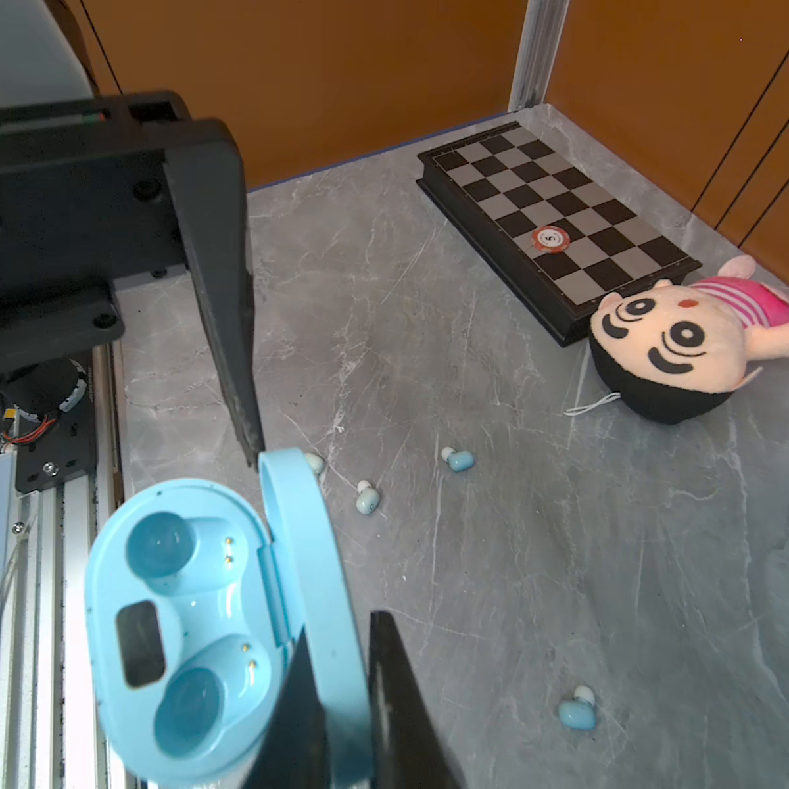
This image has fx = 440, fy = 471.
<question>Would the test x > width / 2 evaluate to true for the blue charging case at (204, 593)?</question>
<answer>no</answer>
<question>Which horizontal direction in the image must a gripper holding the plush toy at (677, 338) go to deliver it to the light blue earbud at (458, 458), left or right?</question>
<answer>left</answer>
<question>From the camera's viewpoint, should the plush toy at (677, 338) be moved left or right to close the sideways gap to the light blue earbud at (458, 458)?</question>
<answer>left</answer>
